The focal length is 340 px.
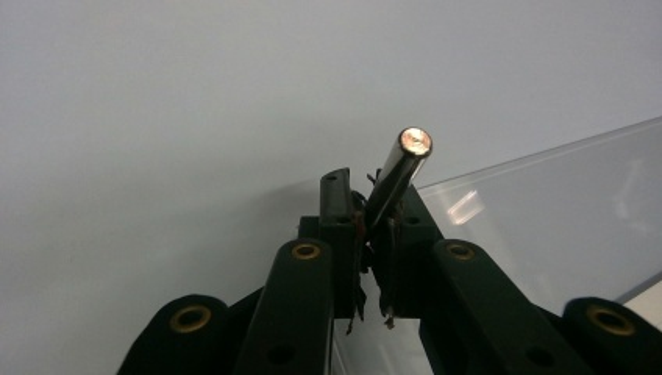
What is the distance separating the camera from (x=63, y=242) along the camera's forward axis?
10.6 centimetres

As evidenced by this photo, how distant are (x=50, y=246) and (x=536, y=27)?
0.802 ft

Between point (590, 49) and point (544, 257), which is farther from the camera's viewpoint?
point (590, 49)

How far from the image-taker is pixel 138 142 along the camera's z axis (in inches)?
4.89

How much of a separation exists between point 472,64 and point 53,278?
0.189 m

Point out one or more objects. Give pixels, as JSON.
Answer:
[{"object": "shiny metal pin", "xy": [400, 172]}]

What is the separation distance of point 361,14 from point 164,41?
0.095 meters

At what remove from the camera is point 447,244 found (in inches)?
2.92

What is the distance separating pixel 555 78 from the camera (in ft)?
0.562

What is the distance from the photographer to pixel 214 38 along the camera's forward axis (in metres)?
0.151

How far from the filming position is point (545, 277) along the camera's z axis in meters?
0.104

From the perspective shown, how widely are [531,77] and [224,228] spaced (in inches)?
6.44

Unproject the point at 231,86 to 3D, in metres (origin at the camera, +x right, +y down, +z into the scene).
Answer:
(-0.041, -0.042, 0.141)

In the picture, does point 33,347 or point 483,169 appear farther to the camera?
point 483,169

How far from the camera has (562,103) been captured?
164 mm

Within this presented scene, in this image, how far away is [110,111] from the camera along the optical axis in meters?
0.128

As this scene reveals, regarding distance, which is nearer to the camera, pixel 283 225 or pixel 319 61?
pixel 283 225

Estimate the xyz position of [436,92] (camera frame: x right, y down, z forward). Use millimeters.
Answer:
(49, -43, 155)
